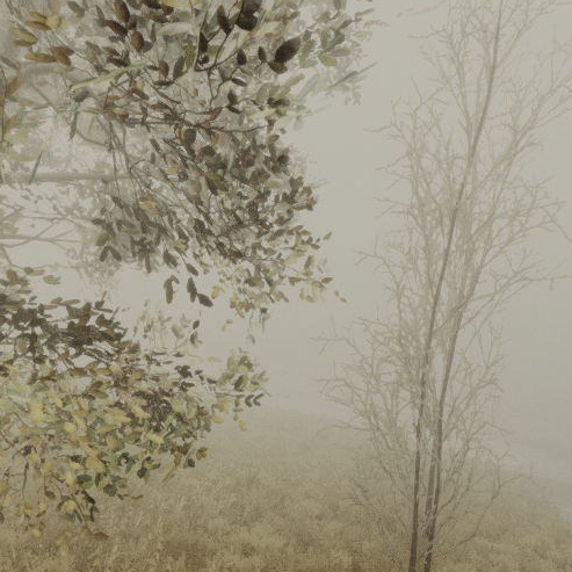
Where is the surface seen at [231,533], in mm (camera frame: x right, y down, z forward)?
(-1106, 5221, 7877)

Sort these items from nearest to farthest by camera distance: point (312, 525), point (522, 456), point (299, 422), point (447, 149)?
point (447, 149), point (312, 525), point (299, 422), point (522, 456)

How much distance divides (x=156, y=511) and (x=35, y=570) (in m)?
2.76

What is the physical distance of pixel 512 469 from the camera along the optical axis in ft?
85.4

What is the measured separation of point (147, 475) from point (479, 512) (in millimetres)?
12522

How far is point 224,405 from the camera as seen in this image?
4.96 m

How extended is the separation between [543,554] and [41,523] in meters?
12.1

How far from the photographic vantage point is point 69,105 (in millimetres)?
3976

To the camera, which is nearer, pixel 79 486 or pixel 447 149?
pixel 79 486

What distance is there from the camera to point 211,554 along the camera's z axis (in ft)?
22.6

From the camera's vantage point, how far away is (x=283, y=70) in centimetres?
199

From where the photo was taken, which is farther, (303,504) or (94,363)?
(303,504)

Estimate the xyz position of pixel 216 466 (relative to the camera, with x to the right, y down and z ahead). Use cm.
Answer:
(-208, 560, 1159)

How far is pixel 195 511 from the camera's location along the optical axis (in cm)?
794

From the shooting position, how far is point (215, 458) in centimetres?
1243

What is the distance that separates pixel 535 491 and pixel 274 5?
2533cm

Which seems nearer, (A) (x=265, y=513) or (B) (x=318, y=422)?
(A) (x=265, y=513)

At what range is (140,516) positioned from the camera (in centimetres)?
740

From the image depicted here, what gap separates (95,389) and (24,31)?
3.34 metres

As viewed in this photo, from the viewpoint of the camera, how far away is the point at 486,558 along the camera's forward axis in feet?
27.7

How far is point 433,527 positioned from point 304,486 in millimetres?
5409

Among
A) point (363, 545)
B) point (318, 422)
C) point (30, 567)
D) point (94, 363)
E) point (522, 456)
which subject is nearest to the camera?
point (94, 363)
